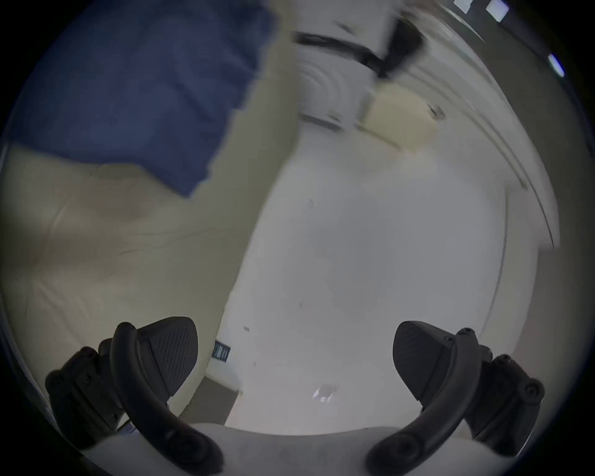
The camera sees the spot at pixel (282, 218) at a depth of 1148 millimeters.
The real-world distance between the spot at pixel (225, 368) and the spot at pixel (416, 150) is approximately 2274 millimeters.
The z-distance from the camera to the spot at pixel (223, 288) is 1038 millimeters.
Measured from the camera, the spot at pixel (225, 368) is 1078 millimeters away.
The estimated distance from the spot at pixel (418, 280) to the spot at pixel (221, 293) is 1423 millimeters.
